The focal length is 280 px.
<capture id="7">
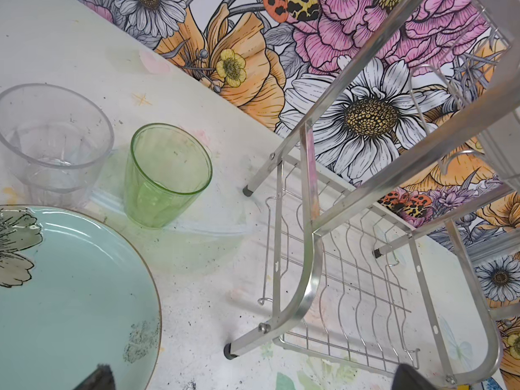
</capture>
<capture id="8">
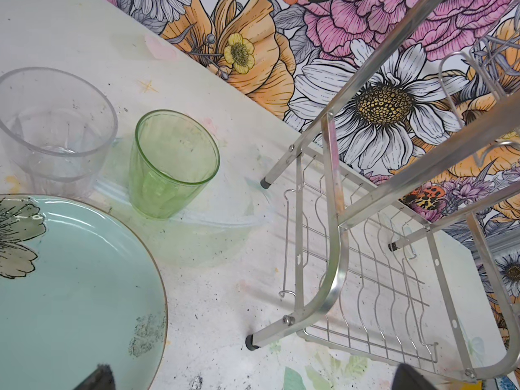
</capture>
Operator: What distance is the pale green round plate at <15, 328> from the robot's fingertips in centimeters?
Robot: 22.2 cm
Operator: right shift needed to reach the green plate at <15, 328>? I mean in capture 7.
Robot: no
